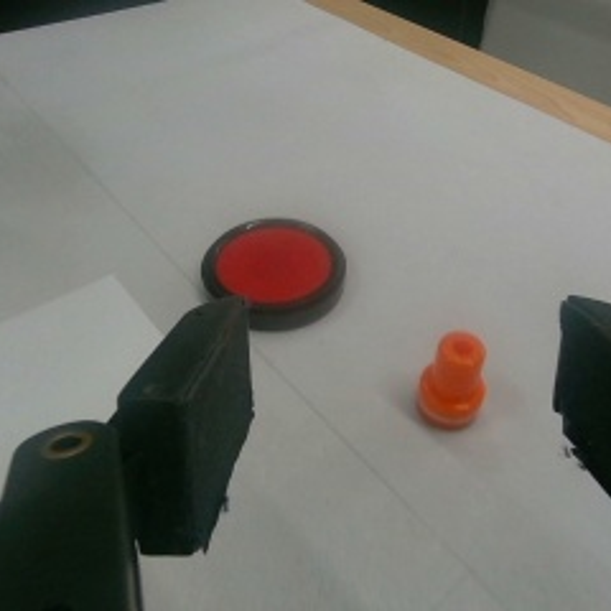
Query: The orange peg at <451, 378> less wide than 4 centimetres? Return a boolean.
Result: True
